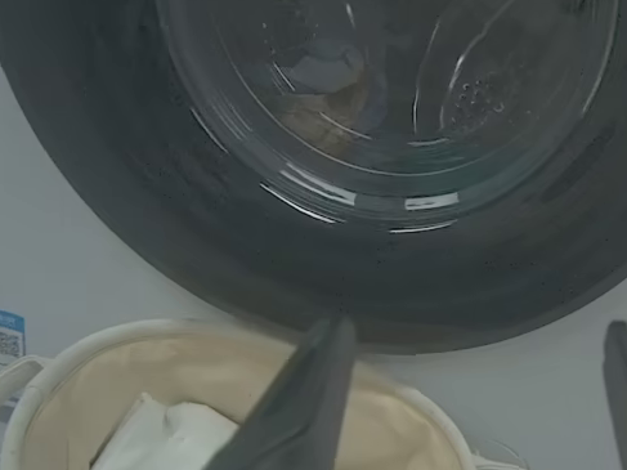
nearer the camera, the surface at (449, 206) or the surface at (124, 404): the surface at (449, 206)
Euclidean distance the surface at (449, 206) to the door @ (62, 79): 0.27 metres
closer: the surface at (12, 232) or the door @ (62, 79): the door @ (62, 79)
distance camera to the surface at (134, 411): 0.58 metres
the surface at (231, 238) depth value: 0.50 metres
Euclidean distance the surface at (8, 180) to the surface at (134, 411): 0.20 metres
